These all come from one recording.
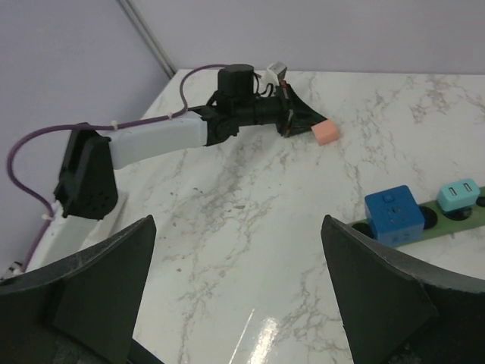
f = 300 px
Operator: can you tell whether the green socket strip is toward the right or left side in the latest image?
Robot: Right
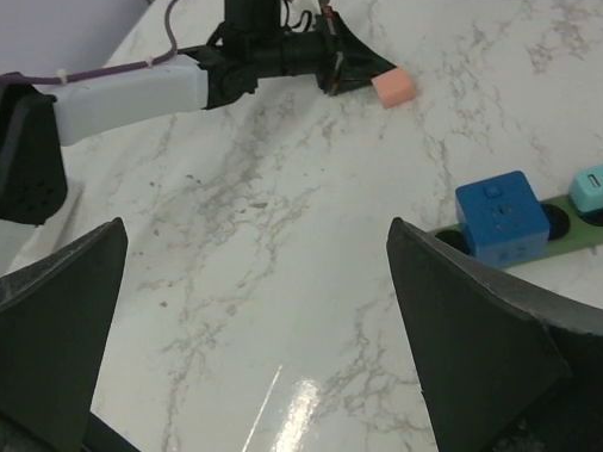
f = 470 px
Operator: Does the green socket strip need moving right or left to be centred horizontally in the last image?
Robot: Left
